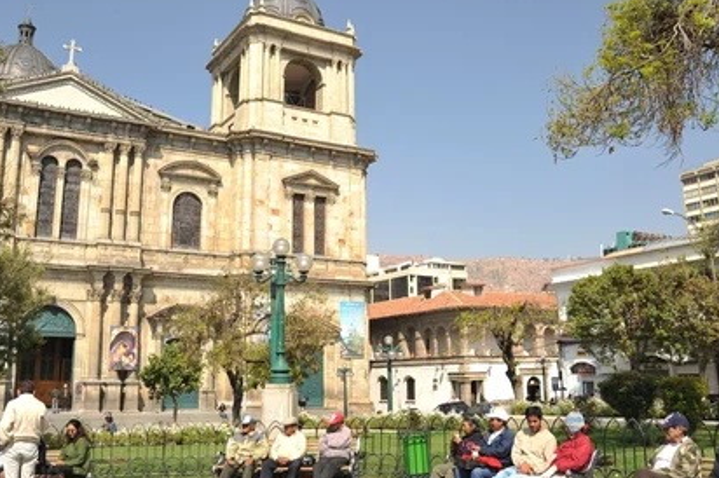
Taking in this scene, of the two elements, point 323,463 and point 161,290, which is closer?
point 323,463

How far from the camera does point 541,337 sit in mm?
48913

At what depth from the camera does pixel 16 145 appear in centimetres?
3059

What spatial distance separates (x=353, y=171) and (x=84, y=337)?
15.0 meters

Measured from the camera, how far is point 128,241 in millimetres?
32081

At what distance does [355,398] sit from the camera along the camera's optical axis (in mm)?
35592

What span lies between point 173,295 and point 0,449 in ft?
77.9

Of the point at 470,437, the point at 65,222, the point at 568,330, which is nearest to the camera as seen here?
the point at 470,437

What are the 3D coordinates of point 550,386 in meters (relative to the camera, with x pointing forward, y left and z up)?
(46.64, -11.54, -8.88)

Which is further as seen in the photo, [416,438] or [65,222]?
[65,222]

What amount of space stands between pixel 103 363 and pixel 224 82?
55.9 ft

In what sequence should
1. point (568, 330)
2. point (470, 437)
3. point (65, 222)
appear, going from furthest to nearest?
1. point (568, 330)
2. point (65, 222)
3. point (470, 437)

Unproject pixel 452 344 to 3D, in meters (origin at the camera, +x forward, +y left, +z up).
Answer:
(46.23, -5.62, -6.34)

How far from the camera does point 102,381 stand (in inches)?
1185

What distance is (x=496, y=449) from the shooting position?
9.08 metres

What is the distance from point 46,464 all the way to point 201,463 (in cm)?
262

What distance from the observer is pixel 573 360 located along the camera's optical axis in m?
43.2

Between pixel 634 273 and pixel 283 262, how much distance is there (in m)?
24.5

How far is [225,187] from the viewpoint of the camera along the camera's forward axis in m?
35.5

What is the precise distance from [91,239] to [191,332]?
10.9 metres

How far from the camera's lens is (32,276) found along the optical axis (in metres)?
21.0

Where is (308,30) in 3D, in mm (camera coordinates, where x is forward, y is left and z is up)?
(37606, 2604, 10542)

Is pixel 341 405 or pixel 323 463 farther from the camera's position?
pixel 341 405
